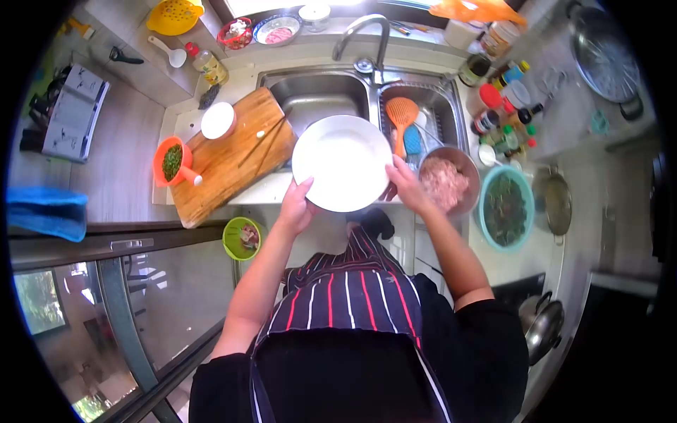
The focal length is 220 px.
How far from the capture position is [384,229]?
1426 mm

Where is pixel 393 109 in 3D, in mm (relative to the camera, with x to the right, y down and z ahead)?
(214, -373, 745)

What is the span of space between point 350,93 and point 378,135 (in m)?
0.484

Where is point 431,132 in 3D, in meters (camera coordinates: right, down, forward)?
(0.397, -0.315, 0.806)

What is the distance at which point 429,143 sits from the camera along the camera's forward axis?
801mm

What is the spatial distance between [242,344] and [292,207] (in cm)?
26.3

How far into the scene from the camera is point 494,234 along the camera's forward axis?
57.6 centimetres

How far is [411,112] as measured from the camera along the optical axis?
73.7 cm

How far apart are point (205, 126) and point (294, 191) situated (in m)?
0.464

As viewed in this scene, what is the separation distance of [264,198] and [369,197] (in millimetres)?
413

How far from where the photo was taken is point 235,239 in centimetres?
126.4

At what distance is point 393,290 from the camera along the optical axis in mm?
272

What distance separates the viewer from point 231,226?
4.103 ft

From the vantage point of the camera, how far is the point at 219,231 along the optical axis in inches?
47.68

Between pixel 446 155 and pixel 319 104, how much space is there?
1.801 ft

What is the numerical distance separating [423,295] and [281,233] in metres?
0.273

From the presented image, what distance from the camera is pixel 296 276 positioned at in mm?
587

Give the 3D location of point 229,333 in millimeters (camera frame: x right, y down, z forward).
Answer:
(-180, 210, 285)
